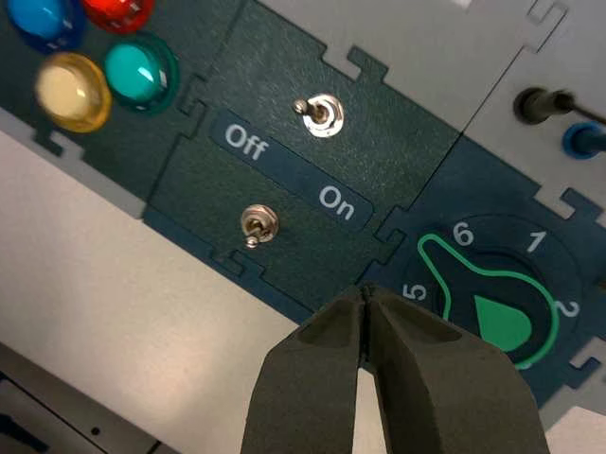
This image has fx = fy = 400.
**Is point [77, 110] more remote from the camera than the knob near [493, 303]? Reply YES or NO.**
YES.

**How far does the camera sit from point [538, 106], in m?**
Roughly 0.132 meters.

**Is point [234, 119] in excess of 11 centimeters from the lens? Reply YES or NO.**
YES.

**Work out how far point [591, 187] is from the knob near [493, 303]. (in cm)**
Roughly 5.9 centimeters.

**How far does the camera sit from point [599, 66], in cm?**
Roughly 13.5 centimeters.

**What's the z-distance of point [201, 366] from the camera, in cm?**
Roughly 31.7 centimeters.

